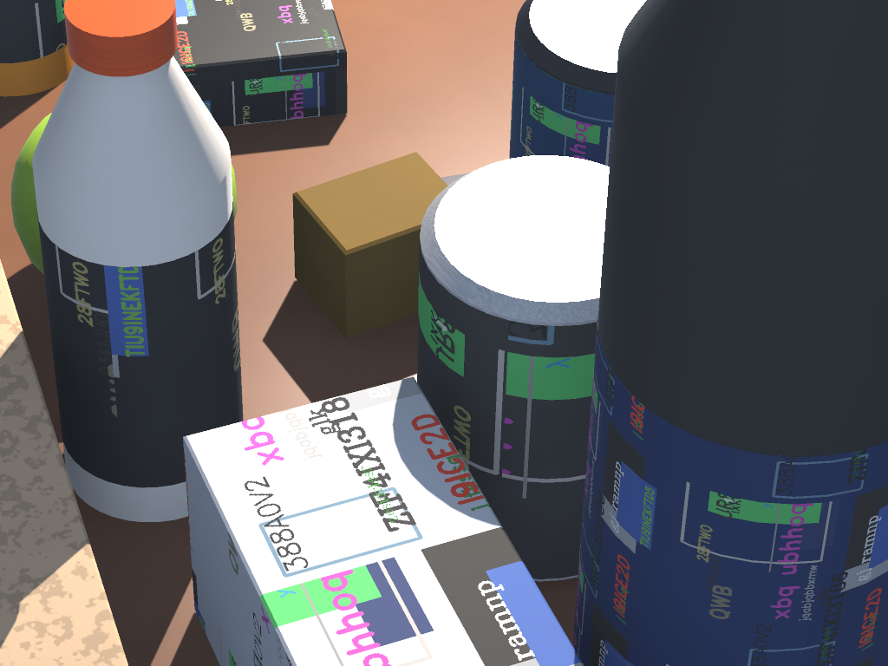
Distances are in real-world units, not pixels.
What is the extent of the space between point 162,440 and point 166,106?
4.42 inches

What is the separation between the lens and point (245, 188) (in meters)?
0.910

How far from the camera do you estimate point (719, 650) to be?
25.00 inches

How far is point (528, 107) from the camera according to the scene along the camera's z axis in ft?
2.563

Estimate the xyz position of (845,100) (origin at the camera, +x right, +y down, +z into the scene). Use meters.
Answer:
(0.083, -0.048, 0.533)

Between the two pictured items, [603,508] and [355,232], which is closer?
[603,508]

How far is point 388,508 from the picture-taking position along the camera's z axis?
0.691 metres

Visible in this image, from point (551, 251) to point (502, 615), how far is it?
0.109 m

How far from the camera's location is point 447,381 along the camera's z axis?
0.729 m

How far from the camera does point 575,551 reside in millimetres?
758

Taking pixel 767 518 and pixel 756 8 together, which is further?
pixel 767 518

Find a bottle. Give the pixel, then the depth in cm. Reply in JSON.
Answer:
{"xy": [136, 260], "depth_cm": 71.7}

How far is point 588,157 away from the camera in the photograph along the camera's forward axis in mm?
775

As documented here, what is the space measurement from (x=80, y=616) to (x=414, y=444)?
0.344 feet

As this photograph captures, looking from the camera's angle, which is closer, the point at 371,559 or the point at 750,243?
the point at 750,243

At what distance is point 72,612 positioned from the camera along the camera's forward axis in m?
0.671

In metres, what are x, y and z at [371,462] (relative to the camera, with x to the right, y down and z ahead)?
(-0.020, 0.036, 0.704)

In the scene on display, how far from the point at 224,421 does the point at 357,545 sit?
10.9 centimetres
